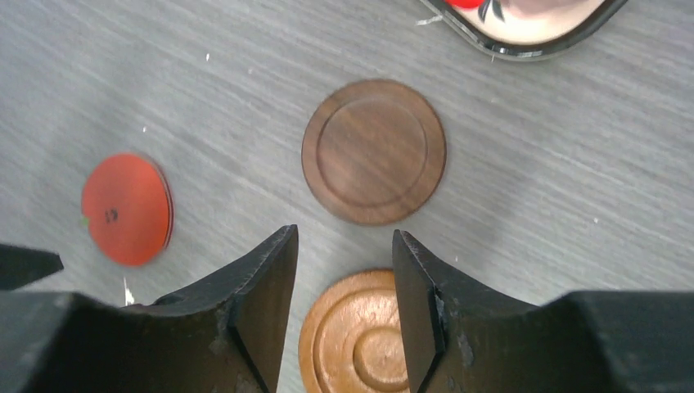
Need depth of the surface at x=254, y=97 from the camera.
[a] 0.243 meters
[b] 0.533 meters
[a] 0.243 meters
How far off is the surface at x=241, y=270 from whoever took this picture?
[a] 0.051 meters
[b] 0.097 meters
[b] 0.097 meters
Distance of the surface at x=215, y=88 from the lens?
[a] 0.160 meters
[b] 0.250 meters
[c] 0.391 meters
[b] 0.250 meters
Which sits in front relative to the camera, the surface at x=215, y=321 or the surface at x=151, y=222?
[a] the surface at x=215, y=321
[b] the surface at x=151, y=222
[a] the surface at x=215, y=321
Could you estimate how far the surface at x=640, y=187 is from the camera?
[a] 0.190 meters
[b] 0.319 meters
[a] 0.190 meters
